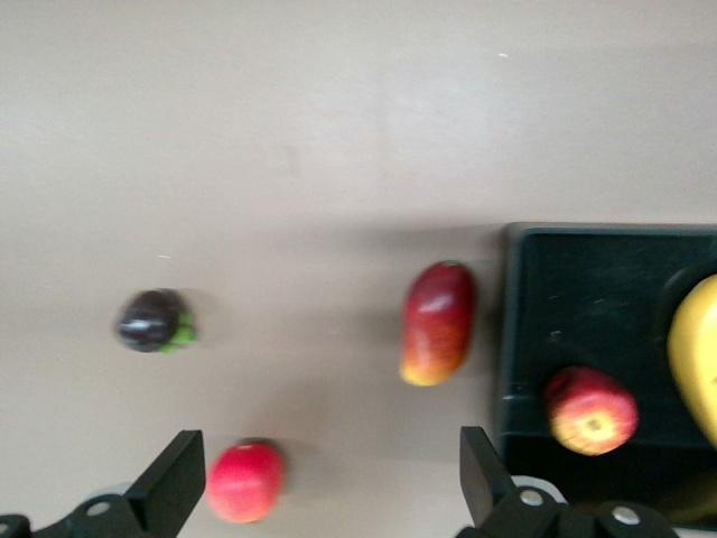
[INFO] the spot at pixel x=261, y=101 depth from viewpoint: 39.7 centimetres
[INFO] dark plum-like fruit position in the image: x=152, y=322
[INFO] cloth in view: no
